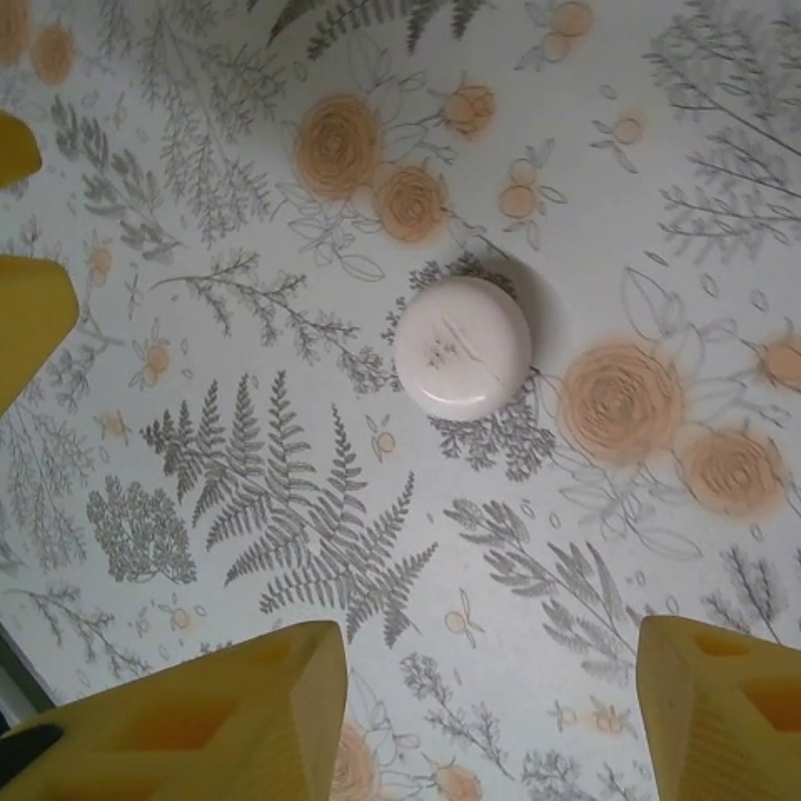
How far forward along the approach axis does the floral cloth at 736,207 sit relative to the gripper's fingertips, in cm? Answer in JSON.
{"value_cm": 13.6}
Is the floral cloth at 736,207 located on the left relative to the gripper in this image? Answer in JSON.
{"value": false}
